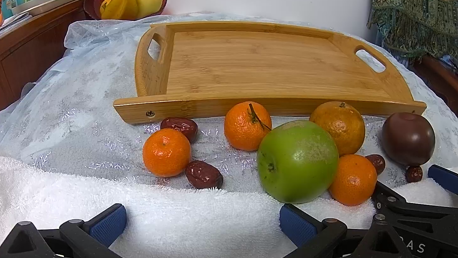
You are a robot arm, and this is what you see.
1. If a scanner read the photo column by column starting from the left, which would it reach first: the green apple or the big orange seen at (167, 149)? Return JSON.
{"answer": "the big orange"}
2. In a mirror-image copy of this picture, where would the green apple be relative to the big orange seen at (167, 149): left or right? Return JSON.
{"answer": "left"}
